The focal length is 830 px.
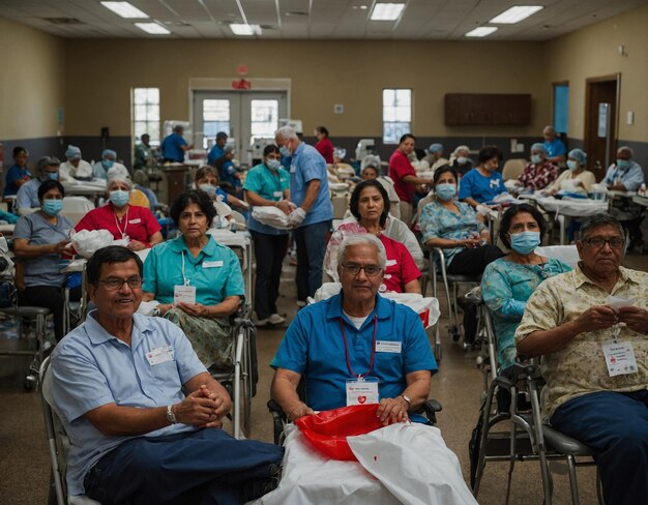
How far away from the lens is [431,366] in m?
2.96

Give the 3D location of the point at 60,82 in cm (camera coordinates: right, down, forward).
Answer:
(-564, -365, 1783)

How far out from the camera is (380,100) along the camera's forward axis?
18250 mm

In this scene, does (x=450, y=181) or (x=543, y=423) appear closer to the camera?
(x=543, y=423)

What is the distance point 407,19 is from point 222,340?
11.4 meters

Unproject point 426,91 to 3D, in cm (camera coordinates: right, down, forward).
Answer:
(225, -352, 1819)

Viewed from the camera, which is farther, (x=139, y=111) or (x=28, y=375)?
(x=139, y=111)

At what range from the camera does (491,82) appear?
18.2 m

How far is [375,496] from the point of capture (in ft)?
7.60

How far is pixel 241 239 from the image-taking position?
5.25 metres

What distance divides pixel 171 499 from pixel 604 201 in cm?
739

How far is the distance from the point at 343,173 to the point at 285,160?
6.65 ft

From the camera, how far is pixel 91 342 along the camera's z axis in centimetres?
264

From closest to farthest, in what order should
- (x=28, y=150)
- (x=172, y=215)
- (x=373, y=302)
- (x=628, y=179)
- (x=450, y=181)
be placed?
(x=373, y=302)
(x=172, y=215)
(x=450, y=181)
(x=628, y=179)
(x=28, y=150)

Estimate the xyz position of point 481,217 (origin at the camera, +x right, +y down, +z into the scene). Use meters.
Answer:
(1.37, -0.30, 7.25)

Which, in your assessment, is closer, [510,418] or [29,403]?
[510,418]

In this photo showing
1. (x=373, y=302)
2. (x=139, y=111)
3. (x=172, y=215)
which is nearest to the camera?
(x=373, y=302)

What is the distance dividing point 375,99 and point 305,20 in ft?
12.7

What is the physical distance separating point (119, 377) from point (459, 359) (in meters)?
3.59

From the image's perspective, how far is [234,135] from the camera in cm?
1845

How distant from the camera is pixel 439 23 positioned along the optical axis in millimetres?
14930

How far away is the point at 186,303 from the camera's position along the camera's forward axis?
404 cm

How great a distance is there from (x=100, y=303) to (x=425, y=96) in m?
16.2
